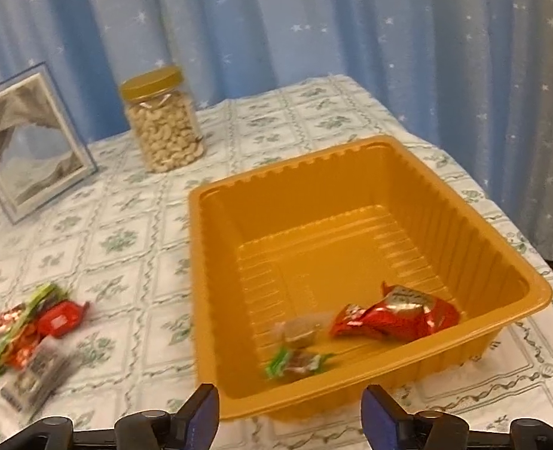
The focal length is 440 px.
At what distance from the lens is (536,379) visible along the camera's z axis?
24.4 cm

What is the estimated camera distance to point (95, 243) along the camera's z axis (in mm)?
517

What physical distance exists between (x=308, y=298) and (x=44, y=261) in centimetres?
35.9

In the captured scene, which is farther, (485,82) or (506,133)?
(506,133)

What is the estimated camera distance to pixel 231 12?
86.1 centimetres

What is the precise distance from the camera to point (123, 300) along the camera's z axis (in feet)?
1.371

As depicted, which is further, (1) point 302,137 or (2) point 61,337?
(1) point 302,137

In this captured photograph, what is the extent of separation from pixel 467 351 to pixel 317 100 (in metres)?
0.568

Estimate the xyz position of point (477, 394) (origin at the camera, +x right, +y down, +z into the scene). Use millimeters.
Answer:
(128, 104, 248)

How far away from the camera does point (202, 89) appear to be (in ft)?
2.915

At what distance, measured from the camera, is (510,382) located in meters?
0.248

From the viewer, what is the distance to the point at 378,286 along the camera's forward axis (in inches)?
14.02

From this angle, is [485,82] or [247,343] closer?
[247,343]

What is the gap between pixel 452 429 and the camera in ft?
0.263

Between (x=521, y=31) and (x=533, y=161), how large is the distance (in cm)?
41.0

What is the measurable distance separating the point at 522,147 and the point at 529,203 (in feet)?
0.667

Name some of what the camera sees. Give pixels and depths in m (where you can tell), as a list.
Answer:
- green wrapped candy (294,363): 0.290 m
- orange tray (519,274): 0.243 m
- small clear packet (301,331)
- red wrapped snack (396,319): 0.285 m

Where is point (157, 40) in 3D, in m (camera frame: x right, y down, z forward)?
(-0.233, -0.368, 0.811)
